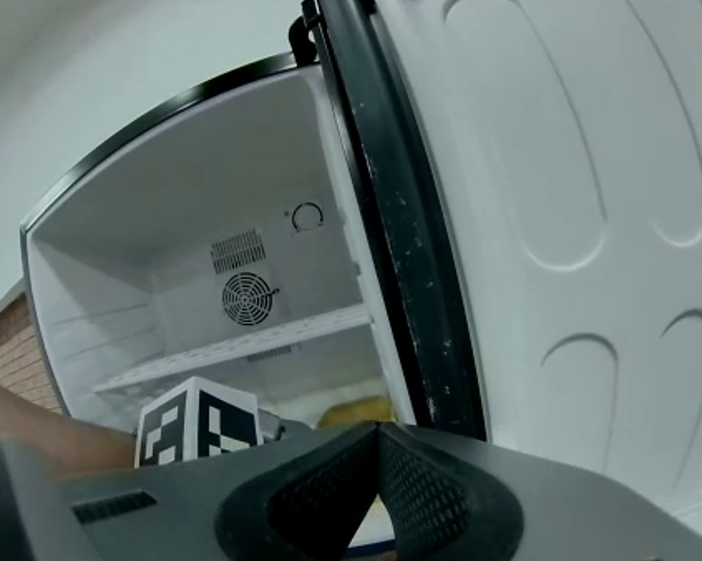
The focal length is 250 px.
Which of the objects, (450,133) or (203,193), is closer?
(450,133)

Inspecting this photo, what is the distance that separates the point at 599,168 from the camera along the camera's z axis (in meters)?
0.070

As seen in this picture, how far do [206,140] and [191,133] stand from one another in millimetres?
16

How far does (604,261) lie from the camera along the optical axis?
0.074m

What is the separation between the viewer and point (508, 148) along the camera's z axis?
0.086m

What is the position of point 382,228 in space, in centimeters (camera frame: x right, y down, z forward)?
(1.4, -2.4, 11.2)

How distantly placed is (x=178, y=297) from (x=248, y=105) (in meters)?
0.346

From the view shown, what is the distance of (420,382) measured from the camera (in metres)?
0.116

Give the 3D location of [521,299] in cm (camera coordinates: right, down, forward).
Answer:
(7.3, 0.8, 9.2)

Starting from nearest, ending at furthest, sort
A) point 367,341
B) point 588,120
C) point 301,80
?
1. point 588,120
2. point 301,80
3. point 367,341

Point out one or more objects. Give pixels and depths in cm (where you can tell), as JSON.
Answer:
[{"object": "fan grille", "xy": [248, 299], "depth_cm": 38.6}, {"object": "white shelf", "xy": [241, 344]}]

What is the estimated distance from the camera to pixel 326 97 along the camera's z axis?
166 millimetres

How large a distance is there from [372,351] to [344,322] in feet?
0.598

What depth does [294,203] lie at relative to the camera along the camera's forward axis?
0.379 metres

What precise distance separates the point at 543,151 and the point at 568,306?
0.068 meters

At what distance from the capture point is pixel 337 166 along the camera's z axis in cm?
17.0

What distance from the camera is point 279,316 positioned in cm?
38.4
